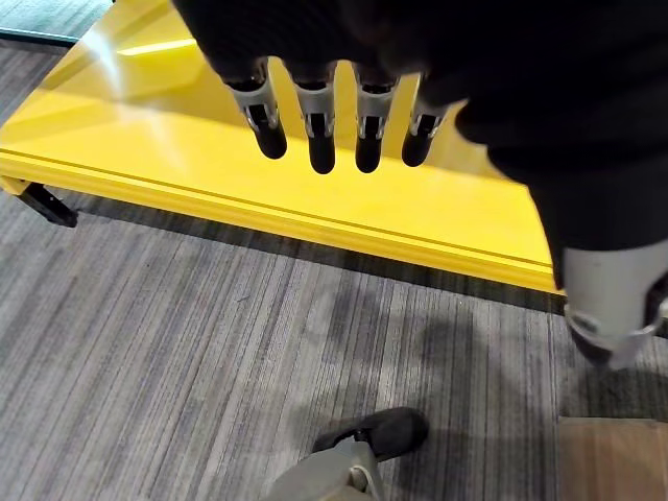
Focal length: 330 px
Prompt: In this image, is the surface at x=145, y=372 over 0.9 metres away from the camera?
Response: no

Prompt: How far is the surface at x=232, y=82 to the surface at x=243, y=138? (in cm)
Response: ~44.4 centimetres

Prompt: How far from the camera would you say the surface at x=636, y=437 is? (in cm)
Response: ~42.8 centimetres

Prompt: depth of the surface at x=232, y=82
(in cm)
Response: ~9.0 centimetres

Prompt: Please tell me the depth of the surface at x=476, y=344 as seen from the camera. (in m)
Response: ~0.578 metres

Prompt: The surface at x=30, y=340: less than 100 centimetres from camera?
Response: yes

